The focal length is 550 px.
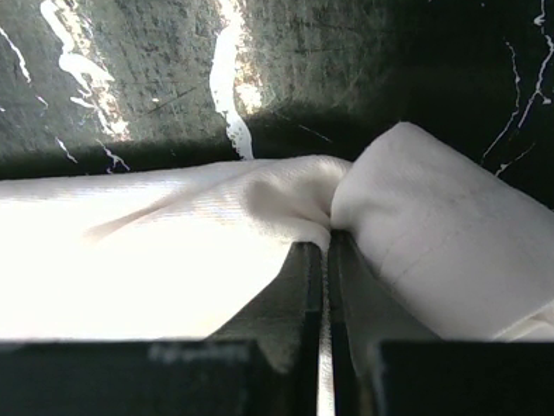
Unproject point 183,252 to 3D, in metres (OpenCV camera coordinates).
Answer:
(-0.025, 0.012, 0.152)

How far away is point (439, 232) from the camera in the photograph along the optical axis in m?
0.114

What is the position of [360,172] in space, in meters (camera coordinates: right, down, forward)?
(0.019, -0.008, 0.123)

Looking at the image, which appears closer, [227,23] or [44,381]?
[44,381]

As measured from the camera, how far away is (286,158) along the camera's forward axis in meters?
0.140

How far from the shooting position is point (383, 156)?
0.120 metres

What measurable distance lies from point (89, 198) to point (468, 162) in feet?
0.326

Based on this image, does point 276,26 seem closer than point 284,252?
Yes

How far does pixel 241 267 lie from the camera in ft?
0.486

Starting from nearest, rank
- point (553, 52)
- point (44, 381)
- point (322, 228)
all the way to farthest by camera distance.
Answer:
point (44, 381) < point (553, 52) < point (322, 228)

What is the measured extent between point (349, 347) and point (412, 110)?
65mm

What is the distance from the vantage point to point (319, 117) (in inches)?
5.09

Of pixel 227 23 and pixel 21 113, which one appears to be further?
pixel 21 113

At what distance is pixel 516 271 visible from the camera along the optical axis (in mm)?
108

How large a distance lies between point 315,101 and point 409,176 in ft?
0.093

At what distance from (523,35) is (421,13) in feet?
0.069

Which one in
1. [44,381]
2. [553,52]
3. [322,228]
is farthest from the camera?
[322,228]

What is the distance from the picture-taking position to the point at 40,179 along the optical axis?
0.165 metres

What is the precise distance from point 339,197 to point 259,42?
3.9 cm

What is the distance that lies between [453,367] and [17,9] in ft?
0.434

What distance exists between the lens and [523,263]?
10.8cm

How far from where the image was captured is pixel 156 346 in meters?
0.036

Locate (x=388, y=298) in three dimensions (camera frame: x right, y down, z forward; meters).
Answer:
(0.020, 0.016, 0.096)
